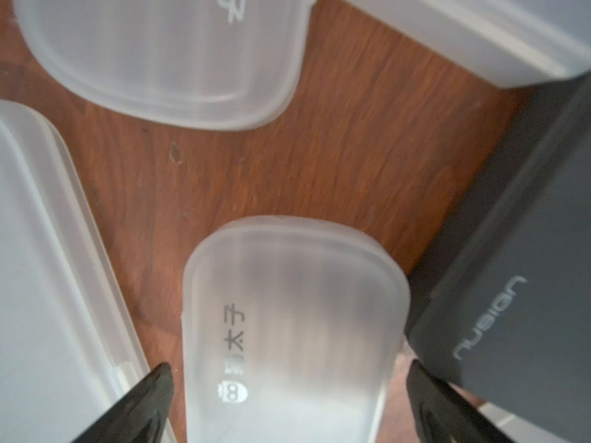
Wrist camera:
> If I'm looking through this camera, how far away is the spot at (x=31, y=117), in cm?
Approx. 8.1 cm.
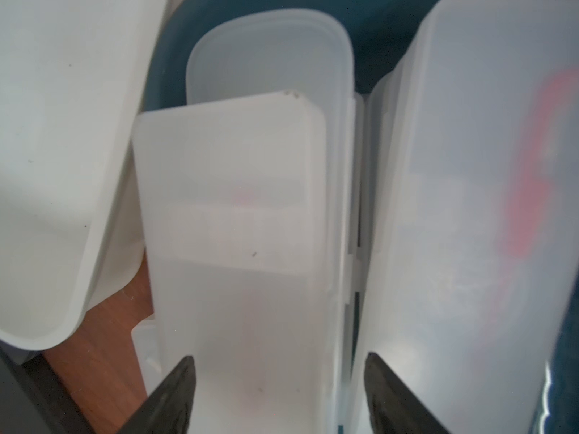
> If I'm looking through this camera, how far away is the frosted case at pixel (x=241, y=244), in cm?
Approx. 9.0 cm.
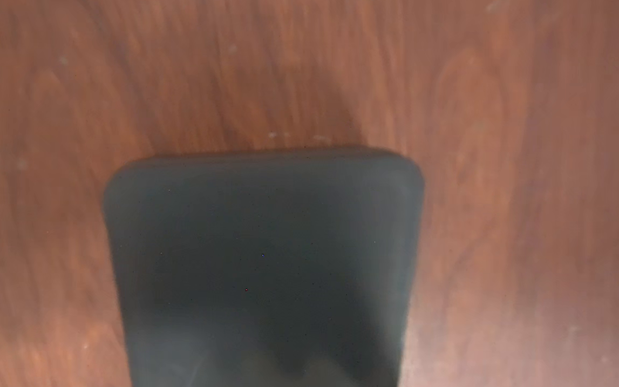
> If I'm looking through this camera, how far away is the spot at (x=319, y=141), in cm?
Approx. 10.2 cm.
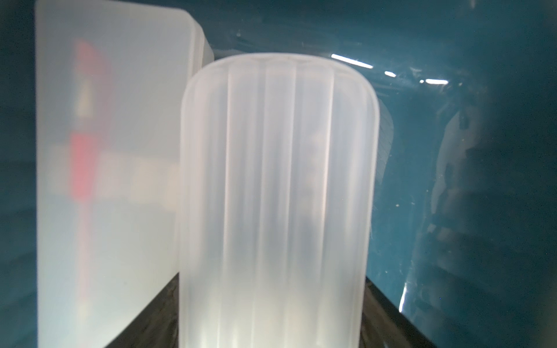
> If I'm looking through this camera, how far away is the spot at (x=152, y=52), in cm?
Approx. 8.7 cm.
